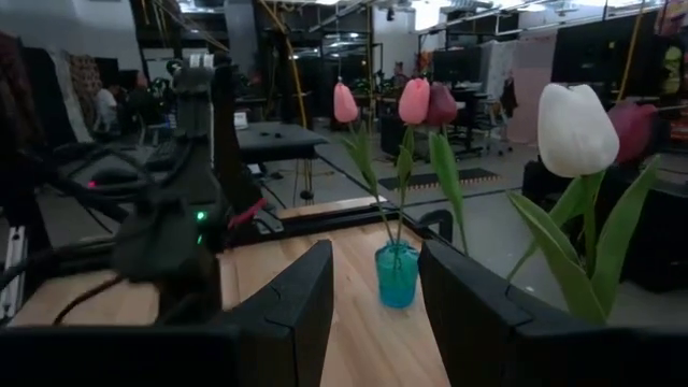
(1) If a tool sweeps the leaf @ (x=625, y=215) leftward in the camera image, does the leaf @ (x=625, y=215) get closer to the blue vase @ (x=398, y=256)?
1: yes
2: no
Solution: 1
(2) Starting at the blue vase @ (x=398, y=256) in the picture, which direction, left or right, leads horizontally to the leaf @ (x=625, y=215)?
1: right
2: left
Solution: 1
(3) Which way should the gripper move sideways to bump into the white tulip @ (x=576, y=133), left or right, from the camera's view?
1: right
2: left
Solution: 1
(4) In the unaltered camera image, is the white tulip @ (x=576, y=133) to the left or right of the gripper?
1: left
2: right
Solution: 2
(5) Rebuilding this photo as paper cutout layers, should the blue vase @ (x=398, y=256) be placed in front of the leaf @ (x=625, y=215)?
1: yes
2: no
Solution: 2
